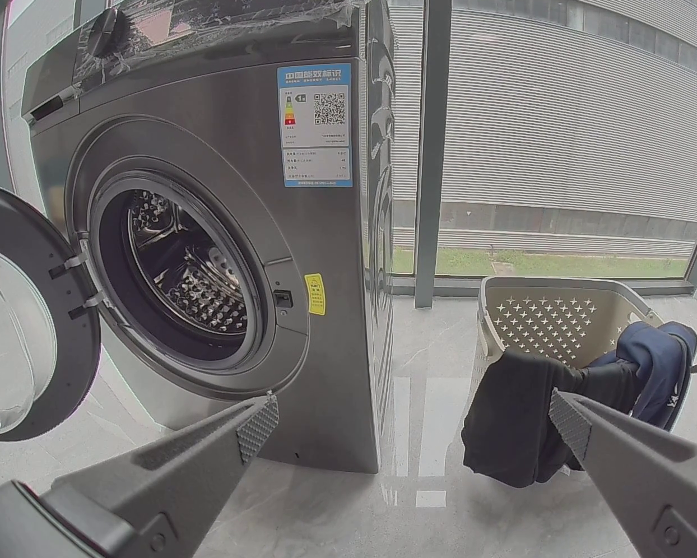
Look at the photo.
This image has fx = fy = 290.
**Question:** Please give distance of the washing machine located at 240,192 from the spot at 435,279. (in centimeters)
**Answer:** 97.4 centimeters

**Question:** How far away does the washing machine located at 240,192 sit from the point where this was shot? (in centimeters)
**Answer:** 29.0 centimeters

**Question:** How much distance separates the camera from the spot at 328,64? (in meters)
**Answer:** 0.206 meters

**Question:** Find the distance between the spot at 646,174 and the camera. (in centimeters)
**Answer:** 74.7 centimeters

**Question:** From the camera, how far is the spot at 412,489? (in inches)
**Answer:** 20.9 inches

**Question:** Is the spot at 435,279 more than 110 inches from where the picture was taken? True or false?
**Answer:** false

